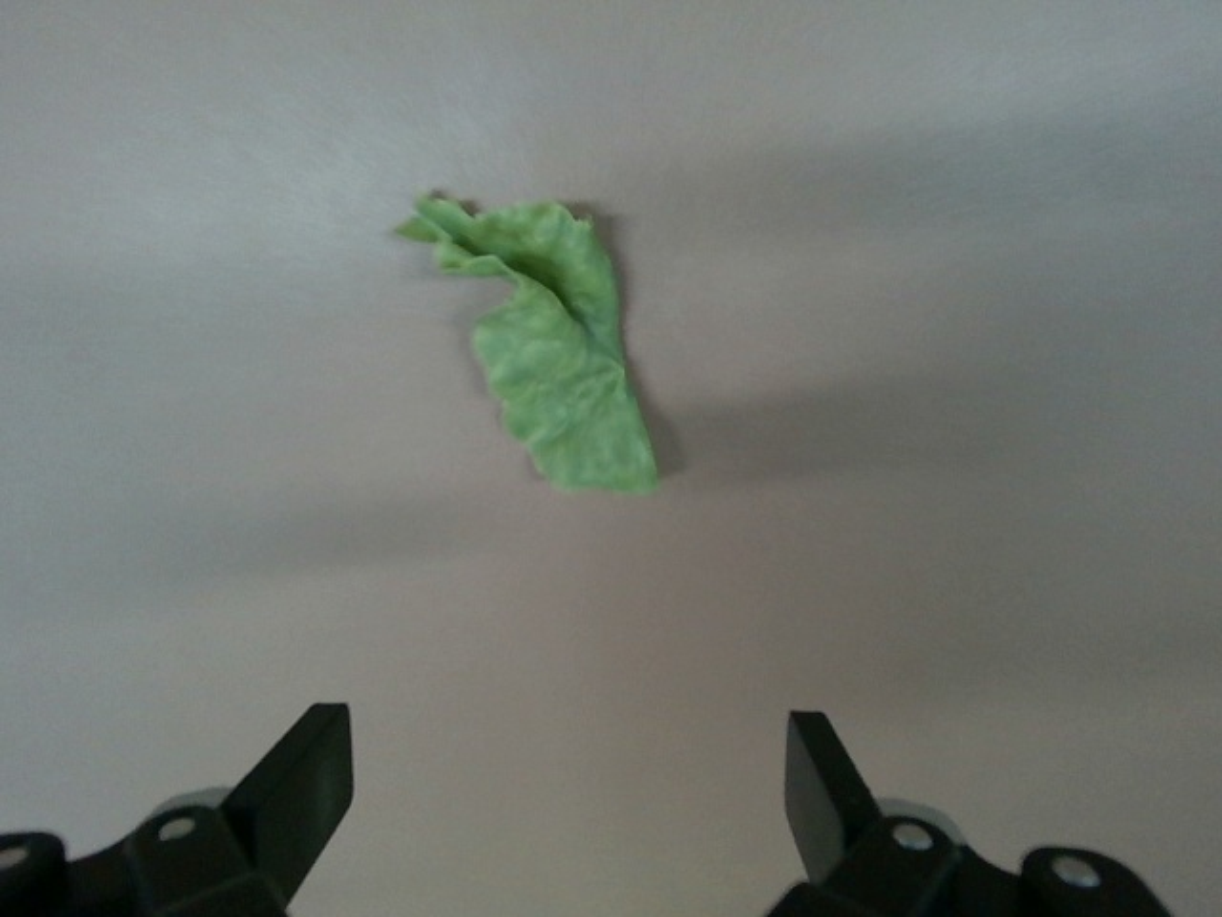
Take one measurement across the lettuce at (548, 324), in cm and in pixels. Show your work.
Real span ≈ 13.1 cm
Edge pixels: (485, 210), (641, 492)
Span in the image = √((641 - 485)² + (492 - 210)²) = 322 px
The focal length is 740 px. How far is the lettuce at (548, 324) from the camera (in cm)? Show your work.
Distance = focal length · real span / span in the image = 740 · 13.1 / 322 = 30.1 cm
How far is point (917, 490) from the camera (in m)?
0.32
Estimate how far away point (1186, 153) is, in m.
0.28
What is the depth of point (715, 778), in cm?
38.0
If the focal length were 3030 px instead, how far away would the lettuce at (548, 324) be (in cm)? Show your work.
Distance = focal length · real span / span in the image = 3030 · 13.1 / 322 = 123.3 cm
